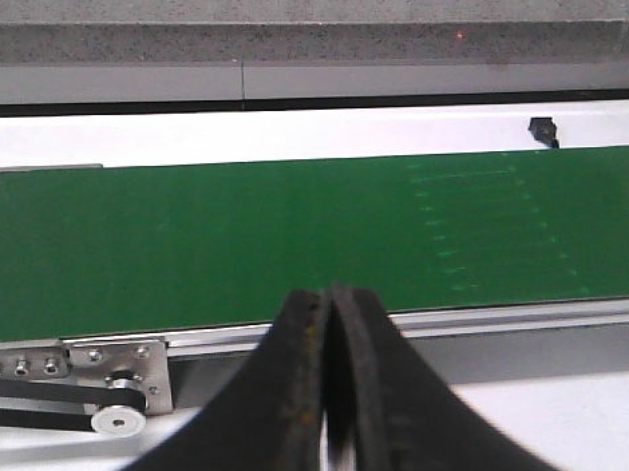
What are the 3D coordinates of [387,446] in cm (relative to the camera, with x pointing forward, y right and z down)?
(7.1, 0.8, 2.2)

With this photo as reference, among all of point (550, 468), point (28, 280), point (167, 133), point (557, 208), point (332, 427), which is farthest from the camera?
point (167, 133)

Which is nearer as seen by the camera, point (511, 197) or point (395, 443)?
point (395, 443)

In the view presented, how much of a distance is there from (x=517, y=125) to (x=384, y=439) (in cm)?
61.4

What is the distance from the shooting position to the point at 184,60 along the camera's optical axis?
609mm

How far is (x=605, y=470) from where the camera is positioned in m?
0.38

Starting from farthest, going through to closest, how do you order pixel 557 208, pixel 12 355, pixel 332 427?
1. pixel 557 208
2. pixel 12 355
3. pixel 332 427

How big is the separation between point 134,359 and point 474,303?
0.20 metres

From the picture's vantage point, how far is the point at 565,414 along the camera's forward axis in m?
0.41

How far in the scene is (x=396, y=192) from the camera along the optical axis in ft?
1.50

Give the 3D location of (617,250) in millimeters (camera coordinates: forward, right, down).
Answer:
(413, 191, 9)

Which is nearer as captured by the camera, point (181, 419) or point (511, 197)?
point (181, 419)

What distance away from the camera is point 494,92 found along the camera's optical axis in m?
0.68

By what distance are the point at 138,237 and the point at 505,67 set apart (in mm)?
420

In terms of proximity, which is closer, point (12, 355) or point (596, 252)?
point (12, 355)

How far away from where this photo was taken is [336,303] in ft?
0.36

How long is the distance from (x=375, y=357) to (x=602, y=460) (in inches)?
13.90

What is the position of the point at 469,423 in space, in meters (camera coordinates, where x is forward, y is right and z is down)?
(0.075, 0.017, 0.021)

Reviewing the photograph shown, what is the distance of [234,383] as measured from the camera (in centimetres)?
8.4

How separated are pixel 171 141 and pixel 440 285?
0.32 metres

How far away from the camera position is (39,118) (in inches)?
25.00

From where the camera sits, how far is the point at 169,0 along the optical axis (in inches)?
24.31

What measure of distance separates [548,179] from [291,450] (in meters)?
0.44
